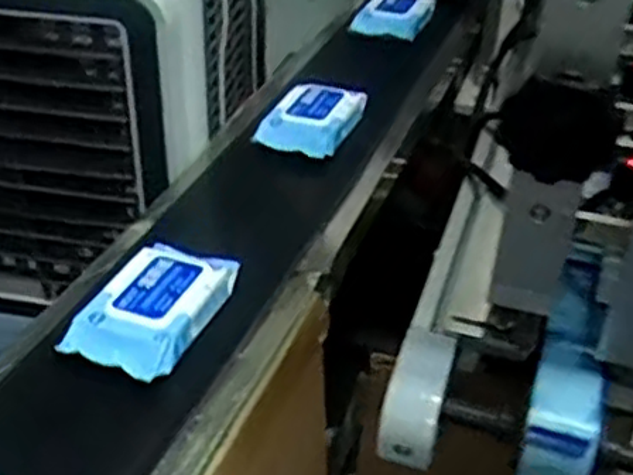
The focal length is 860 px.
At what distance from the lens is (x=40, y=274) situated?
1.33 meters

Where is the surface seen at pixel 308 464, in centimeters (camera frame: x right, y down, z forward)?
(-0.9, 25.6, 97.1)

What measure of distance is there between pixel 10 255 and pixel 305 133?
1.739 ft

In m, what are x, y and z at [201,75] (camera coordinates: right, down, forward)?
(-0.153, -0.215, 1.136)

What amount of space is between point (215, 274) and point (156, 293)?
2.75 inches

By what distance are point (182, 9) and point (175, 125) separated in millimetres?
159

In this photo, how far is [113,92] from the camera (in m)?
1.12

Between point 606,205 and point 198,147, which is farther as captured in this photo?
point 198,147

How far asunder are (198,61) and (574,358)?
2.112 feet

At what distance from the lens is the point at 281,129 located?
1.15m

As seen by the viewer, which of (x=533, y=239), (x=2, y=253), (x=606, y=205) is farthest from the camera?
(x=2, y=253)

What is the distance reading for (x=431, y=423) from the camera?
26.06 inches

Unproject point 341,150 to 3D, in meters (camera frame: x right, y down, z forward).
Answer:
(0.033, -0.115, 1.139)

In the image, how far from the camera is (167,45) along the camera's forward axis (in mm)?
1053

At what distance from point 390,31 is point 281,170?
1.400 ft

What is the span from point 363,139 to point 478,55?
1.686 ft

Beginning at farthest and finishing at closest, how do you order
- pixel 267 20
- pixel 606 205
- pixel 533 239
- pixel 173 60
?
pixel 267 20 → pixel 173 60 → pixel 606 205 → pixel 533 239

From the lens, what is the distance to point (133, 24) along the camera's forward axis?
3.381 feet

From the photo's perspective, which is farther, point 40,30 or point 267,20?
point 267,20

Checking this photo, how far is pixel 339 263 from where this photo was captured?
1.03 metres

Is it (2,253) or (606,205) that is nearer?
(606,205)

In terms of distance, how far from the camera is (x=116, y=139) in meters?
1.16

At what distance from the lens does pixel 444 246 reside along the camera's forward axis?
33.24 inches
